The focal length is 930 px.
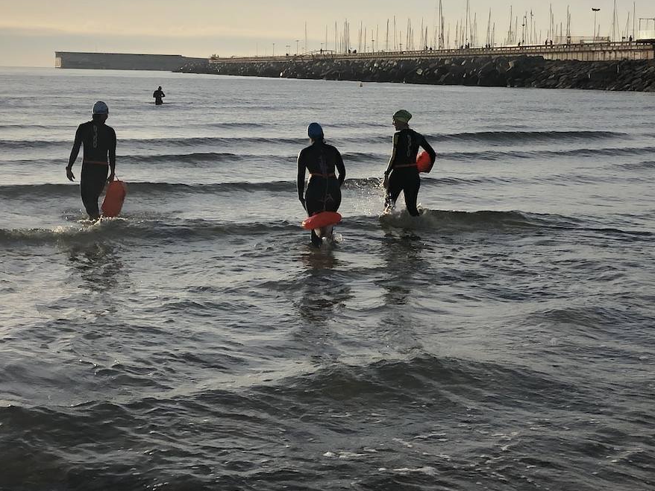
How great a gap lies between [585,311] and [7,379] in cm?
541

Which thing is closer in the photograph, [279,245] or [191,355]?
[191,355]

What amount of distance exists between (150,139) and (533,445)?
29.1 meters

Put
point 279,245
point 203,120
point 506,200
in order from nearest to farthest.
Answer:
point 279,245, point 506,200, point 203,120

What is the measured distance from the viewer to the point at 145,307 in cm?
983

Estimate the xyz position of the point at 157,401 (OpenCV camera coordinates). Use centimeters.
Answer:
(-123, 113, 685)

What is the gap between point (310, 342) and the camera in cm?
838

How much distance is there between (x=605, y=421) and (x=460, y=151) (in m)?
24.0

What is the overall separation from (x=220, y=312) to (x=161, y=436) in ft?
11.3

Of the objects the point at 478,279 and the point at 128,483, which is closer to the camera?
the point at 128,483

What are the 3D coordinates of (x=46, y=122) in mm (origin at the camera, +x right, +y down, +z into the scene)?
(-12380, -5449, 42057)

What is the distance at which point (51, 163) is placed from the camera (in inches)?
1001

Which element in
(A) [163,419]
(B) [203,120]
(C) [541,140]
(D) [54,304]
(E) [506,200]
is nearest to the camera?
(A) [163,419]

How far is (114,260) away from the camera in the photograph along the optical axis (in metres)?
12.5

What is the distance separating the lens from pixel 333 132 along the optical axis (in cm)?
3859

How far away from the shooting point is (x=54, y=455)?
19.4 ft

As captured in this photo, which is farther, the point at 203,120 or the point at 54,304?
the point at 203,120

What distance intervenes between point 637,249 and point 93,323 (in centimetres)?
752

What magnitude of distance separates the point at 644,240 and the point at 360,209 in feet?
18.1

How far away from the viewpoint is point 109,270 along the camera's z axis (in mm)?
11797

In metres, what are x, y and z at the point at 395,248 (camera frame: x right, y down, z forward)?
(0.96, 0.04, 13.12)

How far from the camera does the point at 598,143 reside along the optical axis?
1234 inches

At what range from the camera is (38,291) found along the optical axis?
10.6m
